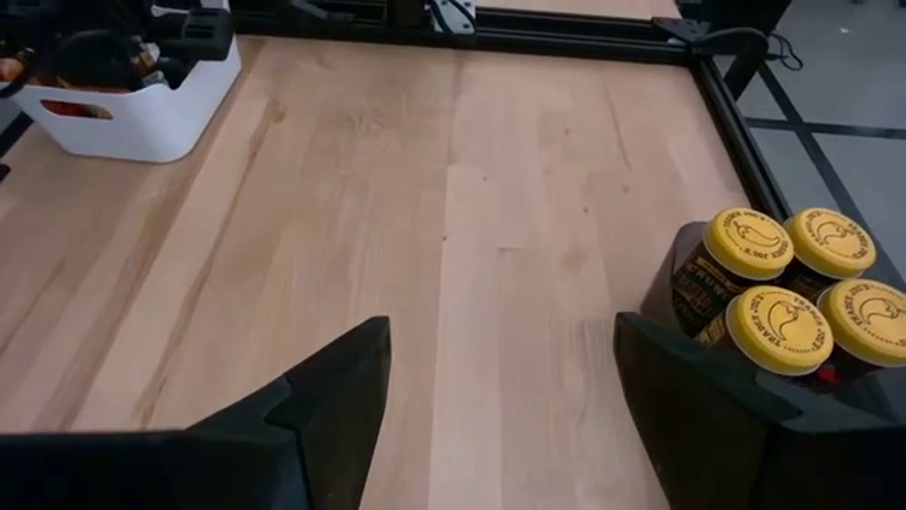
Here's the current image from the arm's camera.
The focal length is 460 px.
The side offset from the fingertips to the yellow-lidded jar @ 831,242 works out to 21.8 cm right.
The axial distance from the jaws to the yellow lid @ 864,305 is 13.0 cm.
The along-axis distance from the fingertips to the yellow-lidded jar @ 831,242 works out to 16.7 cm.
I need to move sideways to line up with the yellow lid @ 864,305, and the move is 21.4 cm right.
